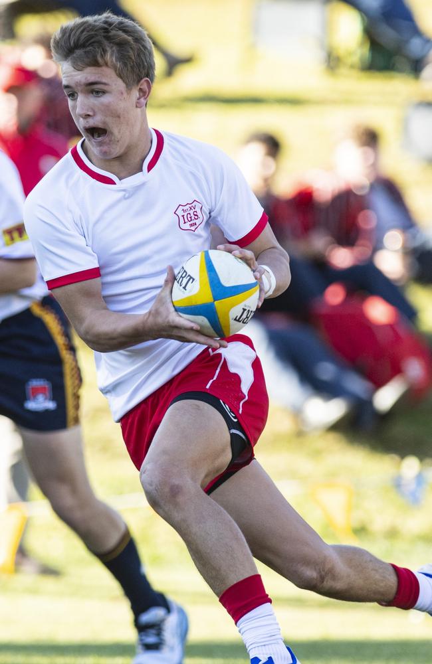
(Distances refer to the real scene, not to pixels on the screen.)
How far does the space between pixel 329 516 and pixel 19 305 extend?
174 inches

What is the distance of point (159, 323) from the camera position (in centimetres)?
682

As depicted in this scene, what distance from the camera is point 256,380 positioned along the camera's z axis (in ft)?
25.3

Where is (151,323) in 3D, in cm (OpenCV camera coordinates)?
(-22, -3, 687)

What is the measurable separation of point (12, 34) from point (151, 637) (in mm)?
31465

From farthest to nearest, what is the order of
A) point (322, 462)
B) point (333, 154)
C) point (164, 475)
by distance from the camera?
point (333, 154) → point (322, 462) → point (164, 475)

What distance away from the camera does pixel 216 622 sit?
11.7 m

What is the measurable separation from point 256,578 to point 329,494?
7105mm

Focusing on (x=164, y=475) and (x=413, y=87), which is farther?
(x=413, y=87)

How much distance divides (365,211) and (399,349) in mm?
2871

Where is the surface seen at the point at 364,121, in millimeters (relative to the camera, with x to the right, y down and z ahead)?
(2742, -3895, 37812)

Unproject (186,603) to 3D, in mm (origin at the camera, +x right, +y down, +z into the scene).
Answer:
(-187, 1713, 12930)

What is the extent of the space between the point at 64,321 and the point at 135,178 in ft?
9.89

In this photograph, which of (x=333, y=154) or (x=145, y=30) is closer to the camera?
(x=145, y=30)

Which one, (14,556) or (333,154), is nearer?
(14,556)

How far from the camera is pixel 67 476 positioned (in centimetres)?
966

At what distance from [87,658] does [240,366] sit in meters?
2.76

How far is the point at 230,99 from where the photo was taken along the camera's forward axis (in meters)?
40.9

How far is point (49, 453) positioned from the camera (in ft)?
31.7

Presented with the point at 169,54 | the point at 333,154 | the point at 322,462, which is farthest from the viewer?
the point at 169,54

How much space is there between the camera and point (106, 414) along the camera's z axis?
20578 mm

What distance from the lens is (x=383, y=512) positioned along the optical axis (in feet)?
55.5

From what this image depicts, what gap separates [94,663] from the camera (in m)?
9.73
